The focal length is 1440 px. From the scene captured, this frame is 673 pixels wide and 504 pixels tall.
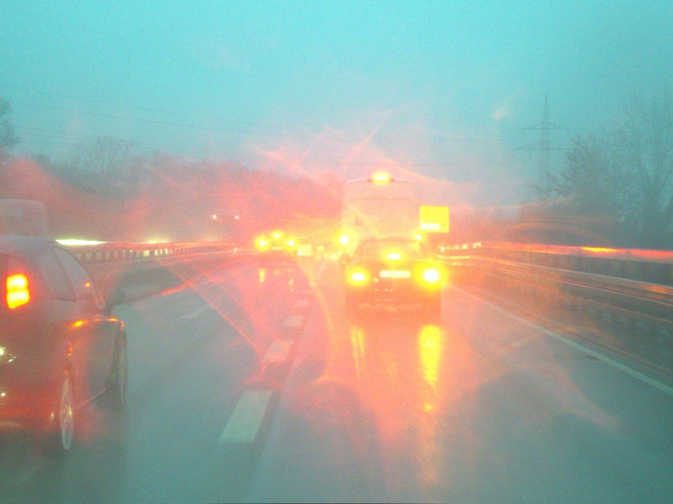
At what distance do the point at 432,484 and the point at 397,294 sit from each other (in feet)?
50.7

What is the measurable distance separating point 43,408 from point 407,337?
1646 centimetres

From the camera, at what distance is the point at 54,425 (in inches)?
304

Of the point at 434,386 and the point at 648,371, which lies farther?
the point at 434,386

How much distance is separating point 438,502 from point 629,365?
27.6 feet

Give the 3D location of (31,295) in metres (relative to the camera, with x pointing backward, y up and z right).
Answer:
(-7.80, -0.23, -1.66)

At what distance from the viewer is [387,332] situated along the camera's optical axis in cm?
2414

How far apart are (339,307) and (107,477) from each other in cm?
1600

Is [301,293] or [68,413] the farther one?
[301,293]

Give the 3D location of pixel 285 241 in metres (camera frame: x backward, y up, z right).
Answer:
(-65.54, 0.47, -2.32)

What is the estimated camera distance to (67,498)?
783cm

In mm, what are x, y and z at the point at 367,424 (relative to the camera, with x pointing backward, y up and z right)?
(-11085, -1320, 241)

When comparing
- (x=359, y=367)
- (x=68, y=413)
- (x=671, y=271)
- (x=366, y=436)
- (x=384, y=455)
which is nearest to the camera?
(x=68, y=413)

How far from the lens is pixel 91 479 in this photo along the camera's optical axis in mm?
8209

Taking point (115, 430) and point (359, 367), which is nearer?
point (115, 430)

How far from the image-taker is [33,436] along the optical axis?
7.92 m

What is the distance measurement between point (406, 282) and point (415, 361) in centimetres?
134

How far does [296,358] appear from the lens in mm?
16369

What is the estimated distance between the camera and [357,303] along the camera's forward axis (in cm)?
2411

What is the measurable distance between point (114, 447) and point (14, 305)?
1946mm

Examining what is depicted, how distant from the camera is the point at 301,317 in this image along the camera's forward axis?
79.7 feet

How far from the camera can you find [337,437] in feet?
34.4

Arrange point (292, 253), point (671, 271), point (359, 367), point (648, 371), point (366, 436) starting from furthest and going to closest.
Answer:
point (292, 253) → point (359, 367) → point (671, 271) → point (648, 371) → point (366, 436)
